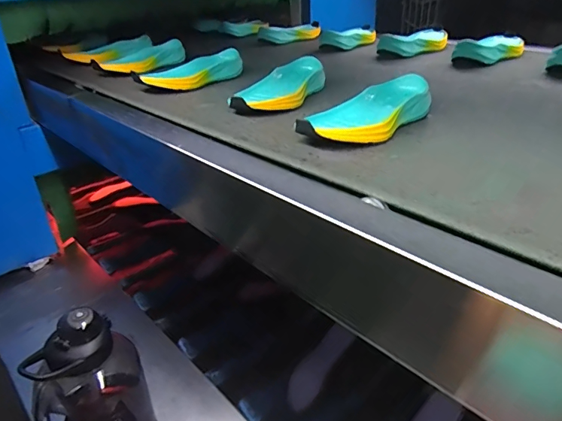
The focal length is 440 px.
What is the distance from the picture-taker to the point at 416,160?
43.0cm

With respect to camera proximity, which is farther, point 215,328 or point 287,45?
point 287,45

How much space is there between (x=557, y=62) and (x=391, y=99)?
0.34 meters

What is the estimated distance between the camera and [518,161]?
414mm

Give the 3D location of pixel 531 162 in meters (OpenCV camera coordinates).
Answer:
(0.233, -0.045, 0.412)

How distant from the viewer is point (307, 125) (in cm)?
46.3

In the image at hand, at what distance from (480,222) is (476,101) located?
0.34 m

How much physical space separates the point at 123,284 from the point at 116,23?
0.64 meters

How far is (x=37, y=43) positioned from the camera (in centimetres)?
98.6

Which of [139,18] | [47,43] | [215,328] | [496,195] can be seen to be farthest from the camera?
[139,18]

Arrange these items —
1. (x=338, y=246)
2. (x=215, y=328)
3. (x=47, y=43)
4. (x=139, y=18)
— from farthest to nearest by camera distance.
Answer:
(x=139, y=18)
(x=47, y=43)
(x=215, y=328)
(x=338, y=246)

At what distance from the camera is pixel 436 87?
0.67 metres

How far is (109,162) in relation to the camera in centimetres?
73.3

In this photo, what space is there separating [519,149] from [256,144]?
0.880ft

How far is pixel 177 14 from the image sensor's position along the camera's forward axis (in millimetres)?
1179

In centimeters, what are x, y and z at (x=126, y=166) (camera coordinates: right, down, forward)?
(-25.2, -7.2, 72.4)

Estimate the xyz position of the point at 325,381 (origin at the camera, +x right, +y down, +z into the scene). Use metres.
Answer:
(0.074, 0.284, 0.735)

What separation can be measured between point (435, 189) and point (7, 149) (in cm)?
107.4

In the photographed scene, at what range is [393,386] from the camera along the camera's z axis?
0.68 m

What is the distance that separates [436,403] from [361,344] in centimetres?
14.8

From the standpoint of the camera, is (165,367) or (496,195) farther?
(165,367)

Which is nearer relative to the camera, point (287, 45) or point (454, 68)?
point (454, 68)

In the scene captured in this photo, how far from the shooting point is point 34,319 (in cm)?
89.6
